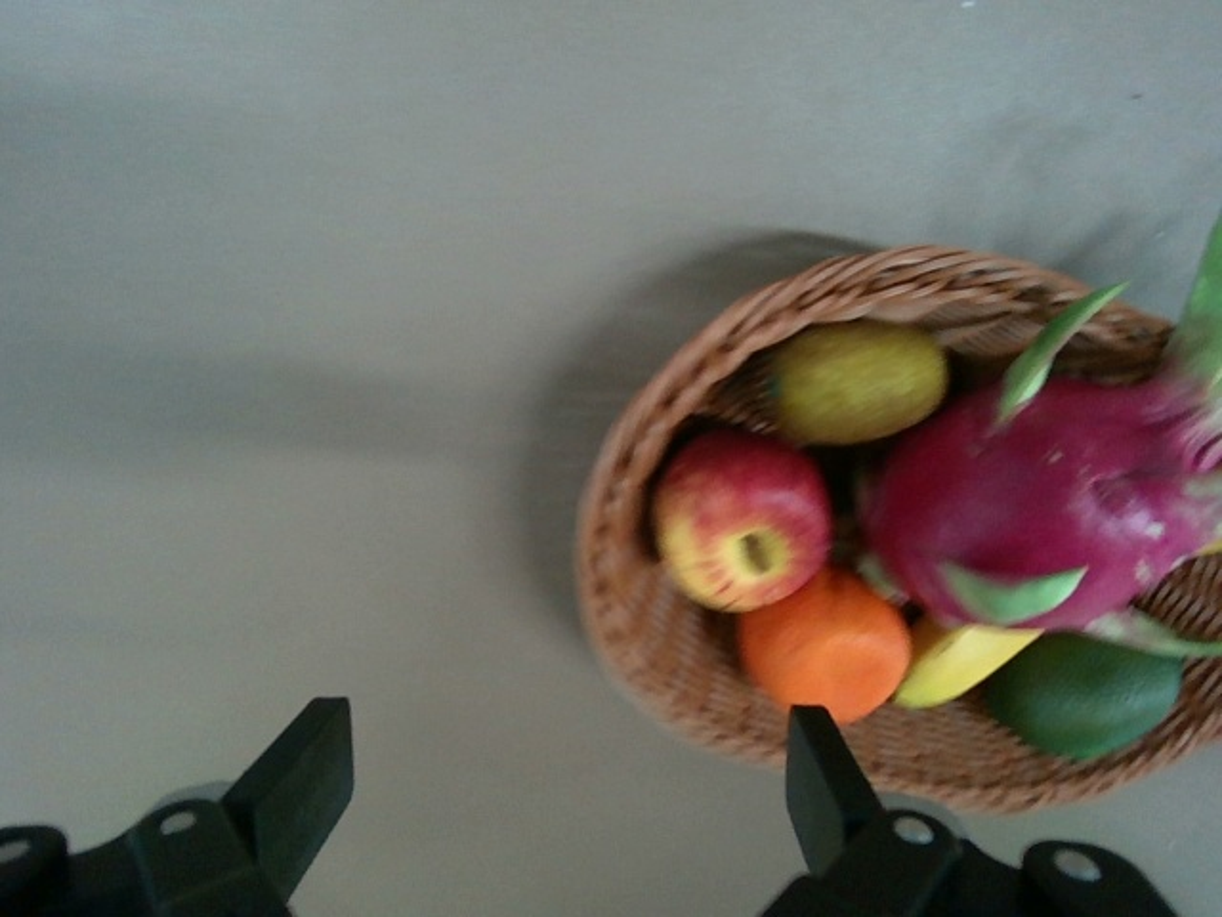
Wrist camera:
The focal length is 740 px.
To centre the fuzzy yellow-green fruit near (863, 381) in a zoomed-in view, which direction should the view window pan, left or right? right
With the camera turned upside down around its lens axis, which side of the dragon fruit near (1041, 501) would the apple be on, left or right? right
